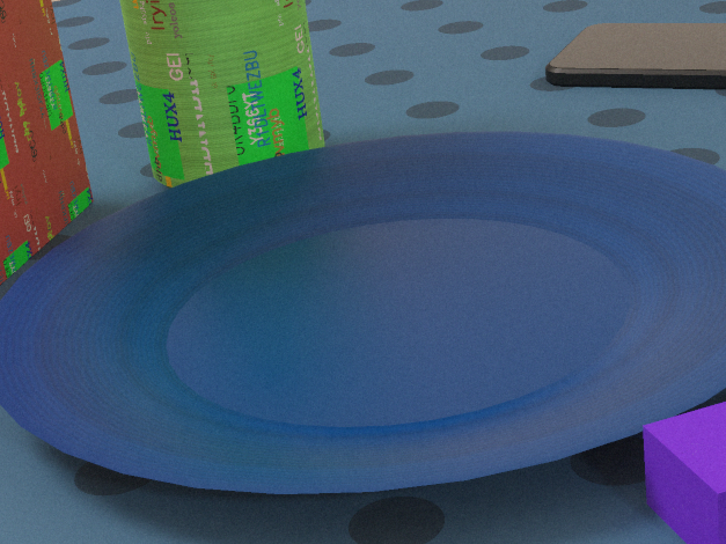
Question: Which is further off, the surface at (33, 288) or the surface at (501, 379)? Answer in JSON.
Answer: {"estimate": "surface at (33, 288)"}

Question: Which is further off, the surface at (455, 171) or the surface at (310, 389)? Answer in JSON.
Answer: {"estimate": "surface at (455, 171)"}

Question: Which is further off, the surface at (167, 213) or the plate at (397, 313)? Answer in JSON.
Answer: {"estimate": "surface at (167, 213)"}

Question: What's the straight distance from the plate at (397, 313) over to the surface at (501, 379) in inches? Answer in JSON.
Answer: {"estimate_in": 2.1}

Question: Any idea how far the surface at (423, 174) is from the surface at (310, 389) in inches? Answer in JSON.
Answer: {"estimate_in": 5.6}

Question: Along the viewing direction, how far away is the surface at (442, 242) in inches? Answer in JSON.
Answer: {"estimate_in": 19.0}

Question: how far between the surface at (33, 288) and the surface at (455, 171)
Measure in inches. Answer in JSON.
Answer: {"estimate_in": 6.0}

